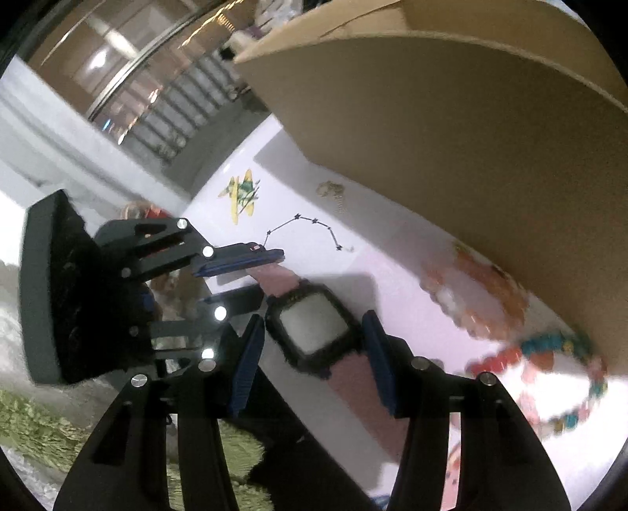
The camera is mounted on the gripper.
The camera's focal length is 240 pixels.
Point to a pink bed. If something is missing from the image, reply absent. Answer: absent
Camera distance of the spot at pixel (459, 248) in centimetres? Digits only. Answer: 11.4
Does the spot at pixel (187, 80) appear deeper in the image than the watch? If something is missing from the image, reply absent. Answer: Yes.
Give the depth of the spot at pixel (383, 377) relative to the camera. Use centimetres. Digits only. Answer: 7.4
